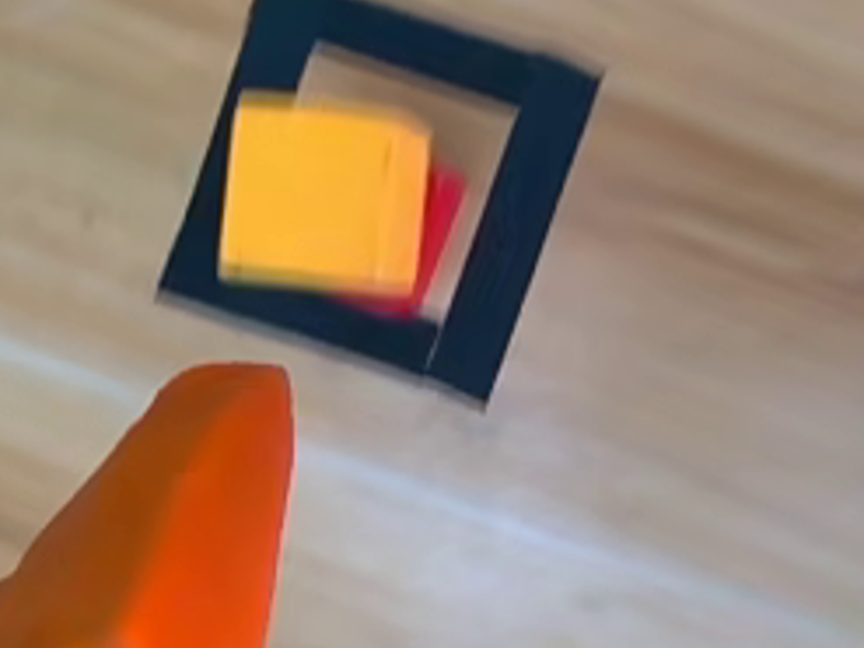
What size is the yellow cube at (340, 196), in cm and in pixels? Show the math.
Actual size ≈ 4.5 cm
Edges: (229, 185), (420, 205)
Apparent size = sqrt((420 - 229)^2 + (205 - 185)^2) = 192 px
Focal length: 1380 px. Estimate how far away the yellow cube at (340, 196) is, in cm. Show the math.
Distance = focal length * actual size / apparent size = 1380 * 4.5 / 192 = 32.3 cm
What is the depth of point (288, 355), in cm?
39.8
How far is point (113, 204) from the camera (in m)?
0.397
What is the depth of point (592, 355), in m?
0.396
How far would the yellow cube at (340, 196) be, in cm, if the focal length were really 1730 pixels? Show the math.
Distance = focal length * actual size / apparent size = 1730 * 4.5 / 192 = 40.5 cm
